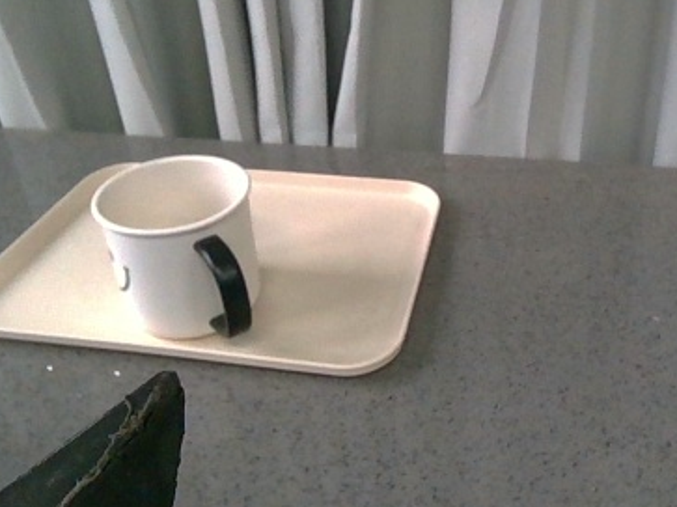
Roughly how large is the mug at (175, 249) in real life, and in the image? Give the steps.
True size ≈ 12.3 cm
Endpoints: (167, 156), (184, 338)
Size in pixels = √((184 - 167)² + (338 - 156)²) = 183 px
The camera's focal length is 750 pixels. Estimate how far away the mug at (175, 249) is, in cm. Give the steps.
Depth = focal length · true size / size in pixels = 750 · 12.3 / 183 = 50.4 cm
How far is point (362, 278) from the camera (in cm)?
53.1
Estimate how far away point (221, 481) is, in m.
0.38
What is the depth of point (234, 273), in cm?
42.6
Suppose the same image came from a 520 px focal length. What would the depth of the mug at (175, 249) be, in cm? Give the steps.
Depth = focal length · true size / size in pixels = 520 · 12.3 / 183 = 35.0 cm
